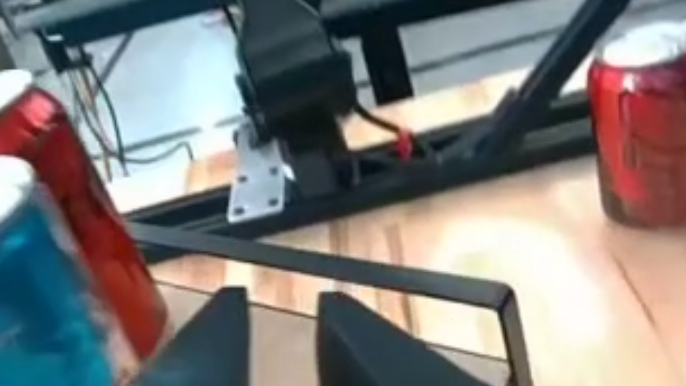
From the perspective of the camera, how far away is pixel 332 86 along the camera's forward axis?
56.1 centimetres

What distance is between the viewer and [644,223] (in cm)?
50.1

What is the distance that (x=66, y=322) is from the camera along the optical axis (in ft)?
0.472

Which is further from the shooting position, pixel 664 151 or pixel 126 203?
pixel 126 203

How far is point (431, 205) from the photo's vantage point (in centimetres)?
58.8

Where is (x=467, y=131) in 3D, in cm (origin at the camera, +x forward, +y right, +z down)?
(62.0, 9.8, -5.0)

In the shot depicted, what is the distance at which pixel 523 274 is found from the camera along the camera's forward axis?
0.499 m

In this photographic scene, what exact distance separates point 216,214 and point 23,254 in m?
0.512

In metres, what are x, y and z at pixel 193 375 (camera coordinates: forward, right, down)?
(0.073, -0.015, 0.019)

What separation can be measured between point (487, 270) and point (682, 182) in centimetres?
12.7

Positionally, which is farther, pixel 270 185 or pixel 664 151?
pixel 270 185

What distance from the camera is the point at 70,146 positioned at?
0.809 ft

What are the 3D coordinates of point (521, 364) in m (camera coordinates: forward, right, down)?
(0.244, 0.055, 0.055)

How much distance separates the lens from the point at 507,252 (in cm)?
52.2

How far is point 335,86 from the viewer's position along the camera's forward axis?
0.563 meters

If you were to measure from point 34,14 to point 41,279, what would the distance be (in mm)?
942

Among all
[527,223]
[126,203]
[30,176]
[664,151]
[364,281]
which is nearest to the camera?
[30,176]

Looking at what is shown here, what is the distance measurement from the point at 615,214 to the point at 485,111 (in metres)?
0.194

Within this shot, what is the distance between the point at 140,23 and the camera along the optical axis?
928 millimetres

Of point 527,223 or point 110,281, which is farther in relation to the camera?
point 527,223

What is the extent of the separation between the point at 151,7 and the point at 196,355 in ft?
2.959

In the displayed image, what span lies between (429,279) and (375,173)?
380 millimetres

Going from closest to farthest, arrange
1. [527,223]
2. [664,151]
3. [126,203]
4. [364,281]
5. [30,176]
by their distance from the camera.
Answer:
[30,176], [364,281], [664,151], [527,223], [126,203]
